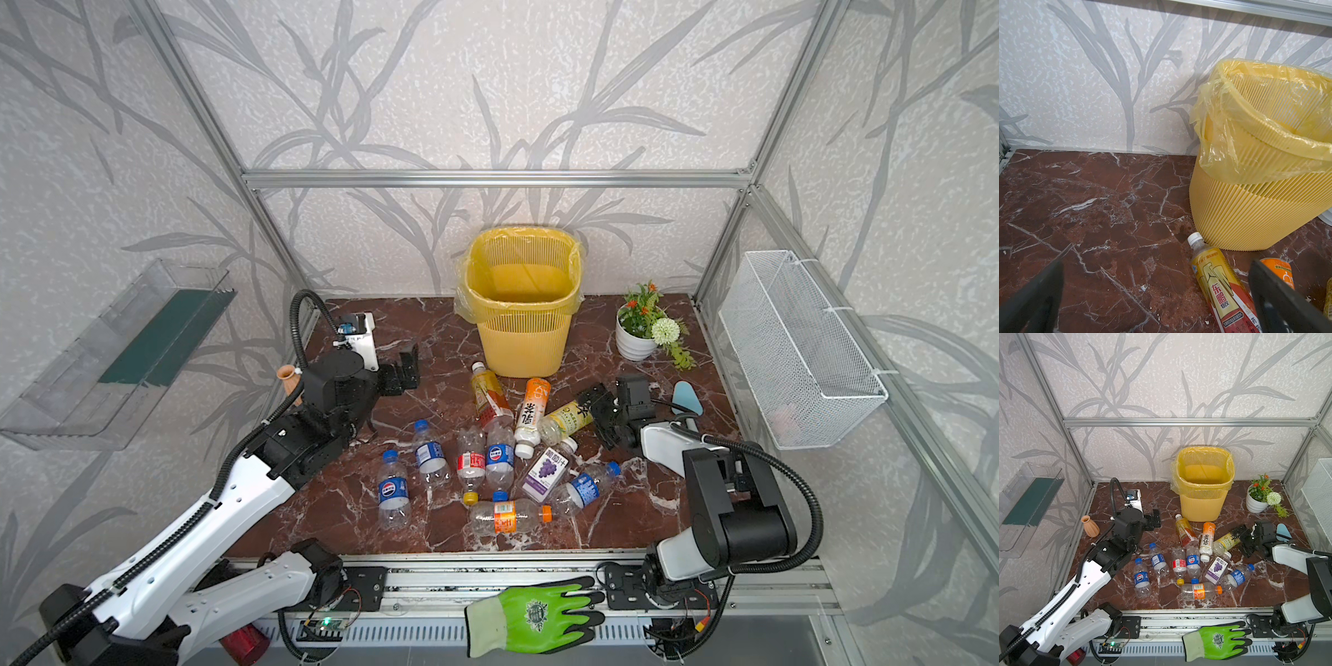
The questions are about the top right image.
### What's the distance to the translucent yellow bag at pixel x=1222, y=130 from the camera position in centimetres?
25.1 centimeters

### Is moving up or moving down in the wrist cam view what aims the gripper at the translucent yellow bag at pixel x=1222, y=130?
up

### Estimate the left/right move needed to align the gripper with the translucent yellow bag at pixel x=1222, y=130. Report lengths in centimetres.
right 9.3 centimeters

